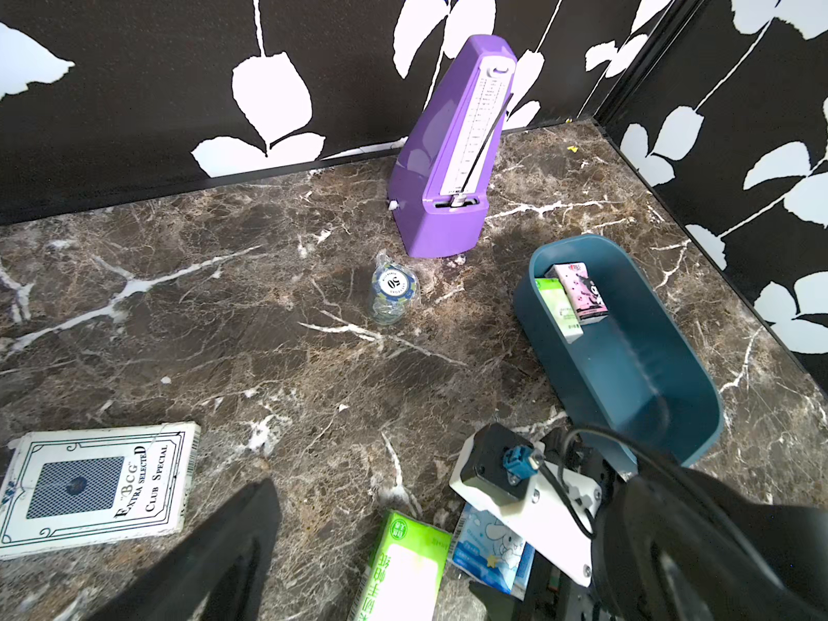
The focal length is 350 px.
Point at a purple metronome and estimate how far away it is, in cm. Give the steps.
Location: (441, 173)
Opposite edges: (408, 137), (495, 154)
Span in the image = √((495 − 408)² + (154 − 137)²) = 89 px
Actual span ≈ 9.5 cm
Distance = focal length × actual span ÷ span in the image = 350 × 9.5 ÷ 89 = 37.4 cm
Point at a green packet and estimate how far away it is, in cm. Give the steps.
Location: (403, 574)
Opposite edges: (369, 564), (438, 590)
Span in the image = √((438 − 369)² + (590 − 564)²) = 74 px
Actual span ≈ 5.3 cm
Distance = focal length × actual span ÷ span in the image = 350 × 5.3 ÷ 74 = 25.1 cm
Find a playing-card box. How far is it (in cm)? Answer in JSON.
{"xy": [92, 486], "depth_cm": 22.1}
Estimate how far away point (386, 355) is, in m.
0.345
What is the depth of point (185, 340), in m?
0.293
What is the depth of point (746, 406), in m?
0.481
